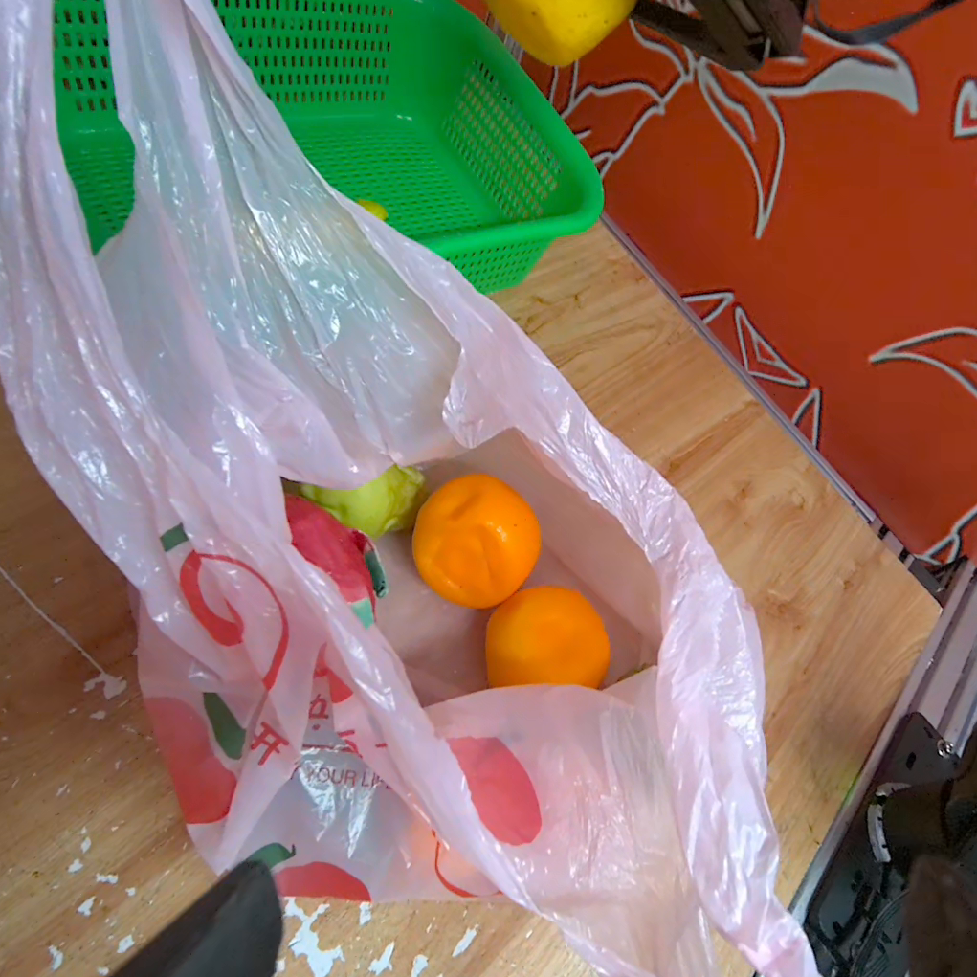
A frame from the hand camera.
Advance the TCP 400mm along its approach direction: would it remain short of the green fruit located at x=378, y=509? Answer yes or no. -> No.
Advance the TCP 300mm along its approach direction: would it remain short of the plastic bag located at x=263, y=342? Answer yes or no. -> No.
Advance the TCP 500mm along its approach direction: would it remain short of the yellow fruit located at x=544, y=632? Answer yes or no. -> No.
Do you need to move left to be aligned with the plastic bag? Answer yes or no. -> Yes.
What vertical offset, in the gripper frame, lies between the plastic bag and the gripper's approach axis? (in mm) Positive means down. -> -34
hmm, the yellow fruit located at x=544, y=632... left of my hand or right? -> left
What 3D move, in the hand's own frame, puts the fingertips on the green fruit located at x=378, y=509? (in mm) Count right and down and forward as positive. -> -118, 71, 278
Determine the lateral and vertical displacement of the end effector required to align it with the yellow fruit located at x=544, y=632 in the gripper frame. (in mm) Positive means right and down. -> -21, 131
